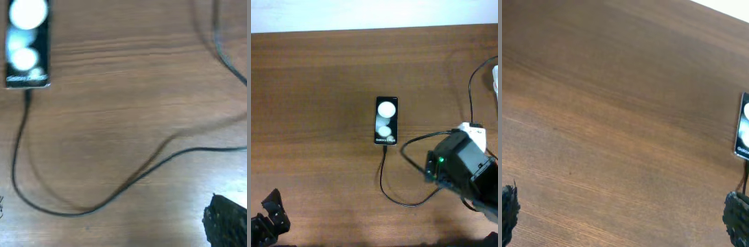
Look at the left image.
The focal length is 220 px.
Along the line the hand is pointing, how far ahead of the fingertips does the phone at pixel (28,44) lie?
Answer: 28.6 cm.
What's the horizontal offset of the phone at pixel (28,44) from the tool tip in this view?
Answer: 11.7 cm left.
